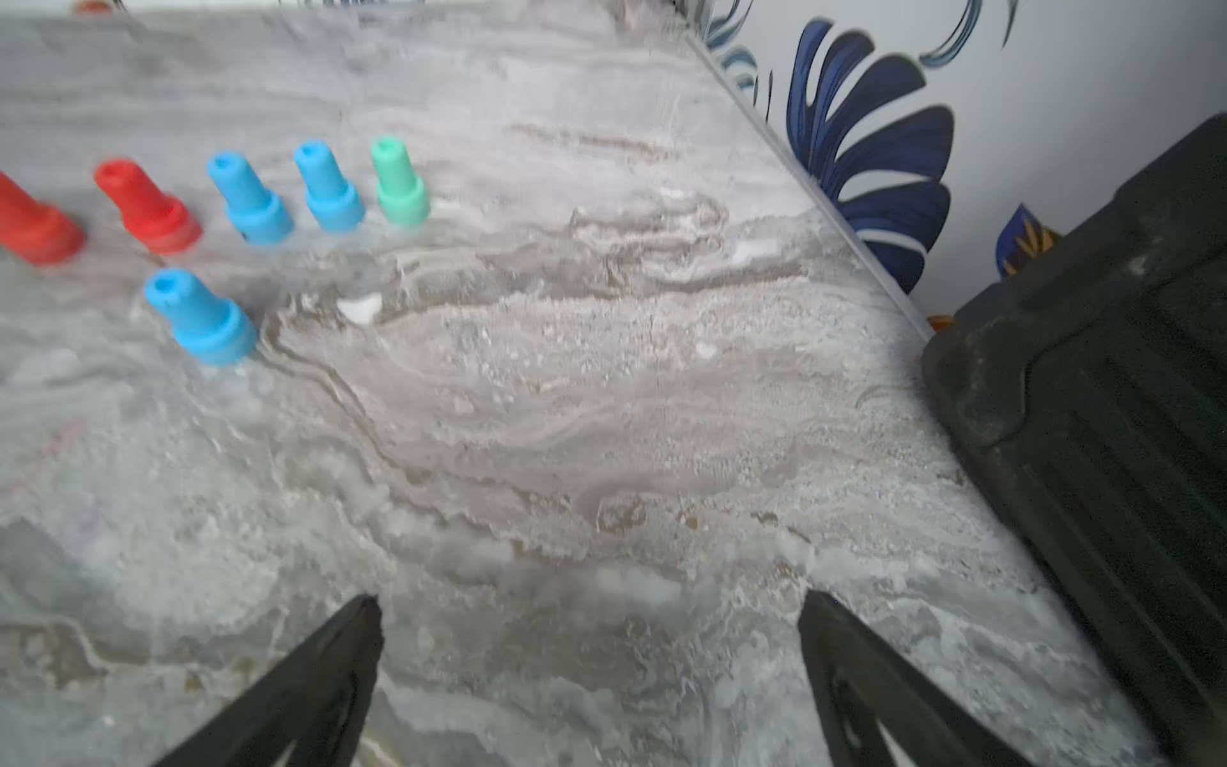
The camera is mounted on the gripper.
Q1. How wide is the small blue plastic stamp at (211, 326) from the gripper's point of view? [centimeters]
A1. I'd put it at 2.5 centimeters.

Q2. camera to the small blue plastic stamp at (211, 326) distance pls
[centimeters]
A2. I'd say 18.4 centimeters.

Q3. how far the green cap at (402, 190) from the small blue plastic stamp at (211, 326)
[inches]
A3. Roughly 4.3 inches in a straight line.

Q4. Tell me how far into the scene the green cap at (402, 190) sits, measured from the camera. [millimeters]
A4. Its depth is about 235 millimeters.

